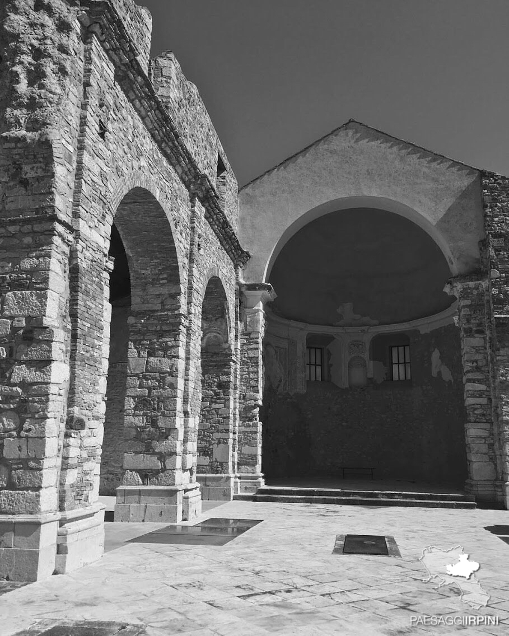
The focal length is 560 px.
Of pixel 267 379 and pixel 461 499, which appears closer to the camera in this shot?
pixel 461 499

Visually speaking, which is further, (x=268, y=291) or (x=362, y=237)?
(x=362, y=237)

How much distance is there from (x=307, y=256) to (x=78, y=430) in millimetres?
15419

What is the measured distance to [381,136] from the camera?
15469 millimetres

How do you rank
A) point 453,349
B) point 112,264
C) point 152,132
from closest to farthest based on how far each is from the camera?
point 112,264
point 152,132
point 453,349

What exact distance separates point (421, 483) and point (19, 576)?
13635mm

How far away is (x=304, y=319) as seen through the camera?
66.9 ft

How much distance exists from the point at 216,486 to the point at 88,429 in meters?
7.67

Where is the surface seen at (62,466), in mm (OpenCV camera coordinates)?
(-2054, 1588, 6000)

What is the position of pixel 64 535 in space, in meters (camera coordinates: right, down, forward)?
(-1.98, 2.27, 5.83)

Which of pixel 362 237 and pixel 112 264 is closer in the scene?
pixel 112 264

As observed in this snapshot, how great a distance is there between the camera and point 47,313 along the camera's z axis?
591 centimetres

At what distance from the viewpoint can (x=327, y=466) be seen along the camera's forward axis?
1950 centimetres

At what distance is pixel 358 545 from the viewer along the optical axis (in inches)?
309

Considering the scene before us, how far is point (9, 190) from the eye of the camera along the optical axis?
6262 mm

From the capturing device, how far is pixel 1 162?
6312mm

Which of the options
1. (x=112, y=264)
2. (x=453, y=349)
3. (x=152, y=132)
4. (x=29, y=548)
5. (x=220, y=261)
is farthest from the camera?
(x=453, y=349)

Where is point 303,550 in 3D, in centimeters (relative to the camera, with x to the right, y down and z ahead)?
(66, 311, 750)

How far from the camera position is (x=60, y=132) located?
20.6ft

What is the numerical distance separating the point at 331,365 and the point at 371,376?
4.93 feet

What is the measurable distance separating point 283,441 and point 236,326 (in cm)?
586

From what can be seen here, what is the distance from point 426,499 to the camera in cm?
1310

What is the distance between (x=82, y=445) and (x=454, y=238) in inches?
445
